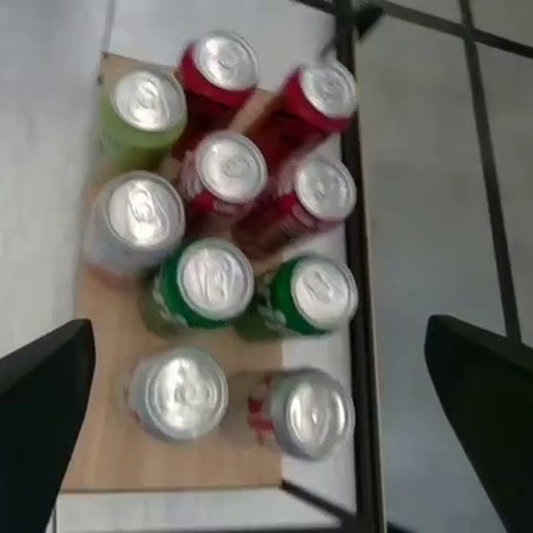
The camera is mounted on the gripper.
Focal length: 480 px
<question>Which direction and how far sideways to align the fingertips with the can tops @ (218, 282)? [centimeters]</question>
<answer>Left: 1.0 centimeters.</answer>
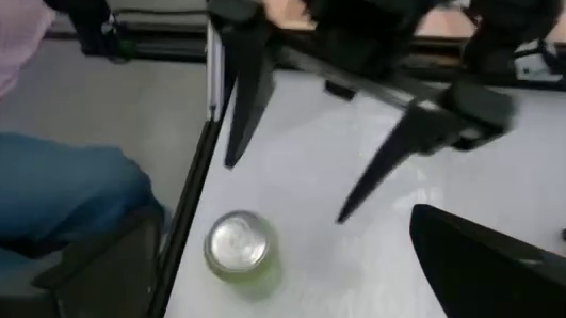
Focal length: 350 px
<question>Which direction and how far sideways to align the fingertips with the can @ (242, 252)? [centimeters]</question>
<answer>Left: 2.2 centimeters.</answer>
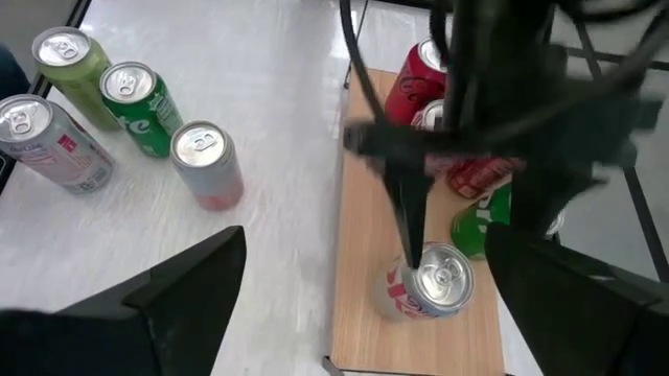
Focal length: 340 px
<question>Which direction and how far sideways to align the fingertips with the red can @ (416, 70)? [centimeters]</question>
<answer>Right: 8.2 centimeters.</answer>
